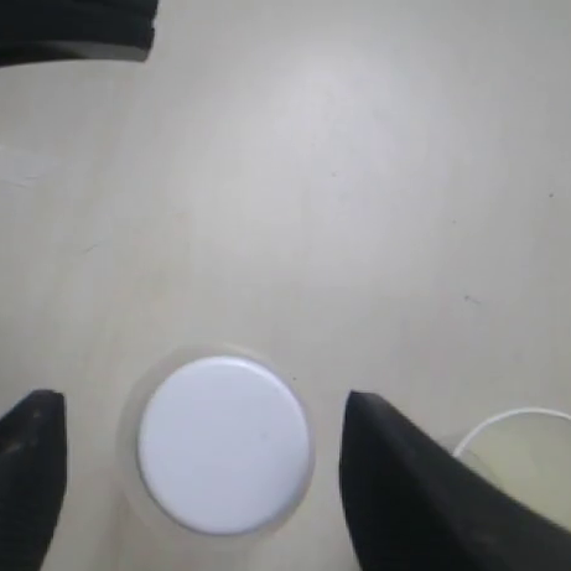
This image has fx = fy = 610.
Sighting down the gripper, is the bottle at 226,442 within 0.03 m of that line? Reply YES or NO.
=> YES
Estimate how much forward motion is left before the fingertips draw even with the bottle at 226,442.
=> 0.016 m forward.
